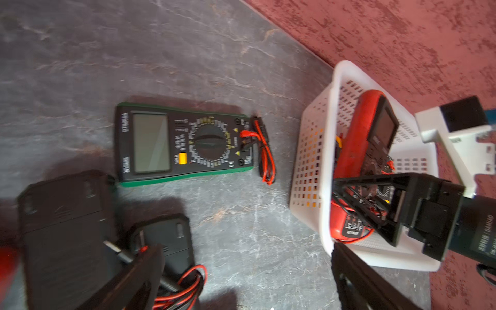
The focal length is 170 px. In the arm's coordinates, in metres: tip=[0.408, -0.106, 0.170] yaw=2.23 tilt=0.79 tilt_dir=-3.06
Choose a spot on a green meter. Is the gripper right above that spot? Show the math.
Green meter: pixel (183, 142)
Going straight down, the gripper lands at: (189, 213)
Error right in the image ≈ -0.017 m
Error up in the image ≈ 0.083 m
Image right, in the arm's axes = (cos(yaw), sin(yaw)) = (cos(2.23), sin(2.23)) = (-0.612, 0.790)
Image up, in the arm's axes = (-sin(yaw), cos(yaw)) = (-0.790, -0.612)
Move = error right × image right + error up × image up = -0.017 × (-0.612, 0.790) + 0.083 × (-0.790, -0.612) = (-0.055, -0.064) m
New position = tip + move = (0.408, -0.106) + (-0.055, -0.064) = (0.353, -0.170) m
Length of the move = √((-0.055)² + (-0.064)²) = 0.084 m
Lined up (within 0.02 m)? 0.084 ≥ 0.02, so no
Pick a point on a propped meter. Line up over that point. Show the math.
Propped meter: pixel (359, 139)
Going straight down, the gripper lands at: (189, 213)
Error right in the image ≈ 0.181 m
Error up in the image ≈ 0.087 m
Image right, in the arm's axes = (cos(yaw), sin(yaw)) = (cos(2.23), sin(2.23)) = (-0.612, 0.790)
Image up, in the arm's axes = (-sin(yaw), cos(yaw)) = (-0.790, -0.612)
Move = error right × image right + error up × image up = 0.181 × (-0.612, 0.790) + 0.087 × (-0.790, -0.612) = (-0.180, 0.090) m
New position = tip + move = (0.408, -0.106) + (-0.180, 0.090) = (0.228, -0.016) m
Length of the move = √((-0.180)² + 0.090²) = 0.201 m
Lined up before moving (within 0.02 m)? 0.201 ≥ 0.02, so no
